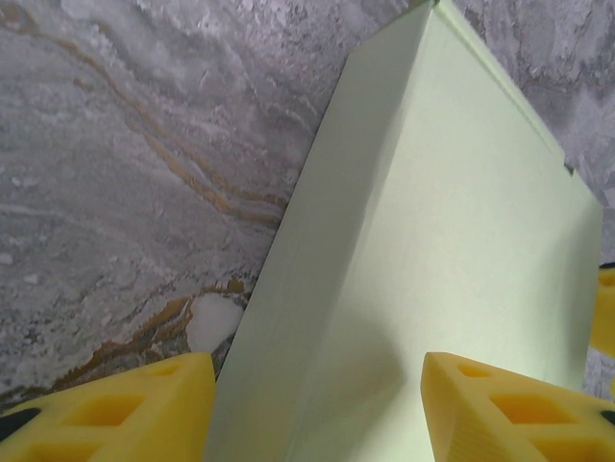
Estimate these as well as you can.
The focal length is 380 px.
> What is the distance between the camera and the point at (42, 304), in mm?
Roughly 88 millimeters.
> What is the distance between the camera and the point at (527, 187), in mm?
Roughly 138 millimeters.
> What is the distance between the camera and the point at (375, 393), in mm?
Roughly 92 millimeters.
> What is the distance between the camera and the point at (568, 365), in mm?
Roughly 155 millimeters.
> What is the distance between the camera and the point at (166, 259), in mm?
Roughly 105 millimeters.
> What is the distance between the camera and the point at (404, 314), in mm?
Roughly 98 millimeters.
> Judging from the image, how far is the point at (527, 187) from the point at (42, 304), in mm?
approx 155 millimeters
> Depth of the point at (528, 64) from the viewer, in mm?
Close to 239 millimeters.
